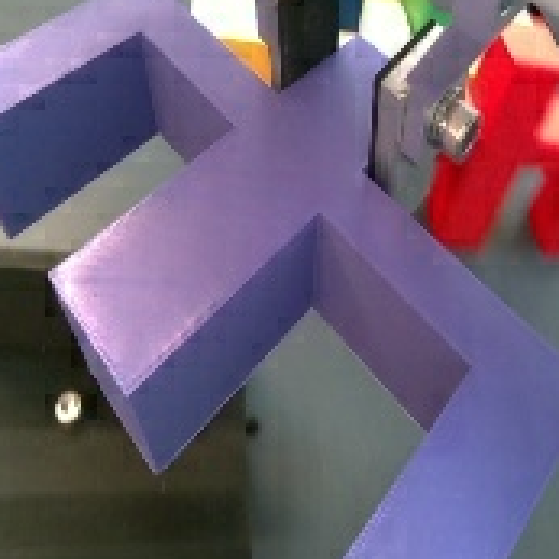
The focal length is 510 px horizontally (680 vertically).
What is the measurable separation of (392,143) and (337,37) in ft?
0.13

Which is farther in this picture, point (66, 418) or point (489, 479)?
point (66, 418)

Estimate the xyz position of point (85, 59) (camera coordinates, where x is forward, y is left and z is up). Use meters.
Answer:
(0.143, 0.054, 0.046)

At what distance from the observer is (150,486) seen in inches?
8.23

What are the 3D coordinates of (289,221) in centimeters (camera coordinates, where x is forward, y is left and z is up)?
(11.6, -0.2, 1.0)

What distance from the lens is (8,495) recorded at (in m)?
0.20

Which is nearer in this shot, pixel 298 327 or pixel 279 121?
pixel 279 121

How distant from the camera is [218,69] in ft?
0.46

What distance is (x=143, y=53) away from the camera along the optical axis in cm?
15.3

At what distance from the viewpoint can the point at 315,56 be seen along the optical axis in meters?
0.14

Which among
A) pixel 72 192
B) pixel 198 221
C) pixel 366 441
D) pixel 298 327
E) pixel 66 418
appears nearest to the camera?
pixel 198 221

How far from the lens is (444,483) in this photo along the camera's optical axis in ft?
0.30

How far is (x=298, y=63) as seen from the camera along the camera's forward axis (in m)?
0.14

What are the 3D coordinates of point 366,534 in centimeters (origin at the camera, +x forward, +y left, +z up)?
(8.7, -1.5, -3.3)

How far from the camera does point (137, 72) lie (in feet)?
0.51

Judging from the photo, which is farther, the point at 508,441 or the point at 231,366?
the point at 231,366

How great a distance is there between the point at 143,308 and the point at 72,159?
67mm

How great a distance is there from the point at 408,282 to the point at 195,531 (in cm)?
13.3

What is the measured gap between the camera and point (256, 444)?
0.23 meters

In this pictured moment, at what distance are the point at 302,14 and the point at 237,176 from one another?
0.122ft

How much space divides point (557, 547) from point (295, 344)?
141 millimetres

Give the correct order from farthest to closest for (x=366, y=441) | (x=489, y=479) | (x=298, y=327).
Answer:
(x=298, y=327), (x=366, y=441), (x=489, y=479)

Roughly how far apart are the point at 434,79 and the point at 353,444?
0.16 meters
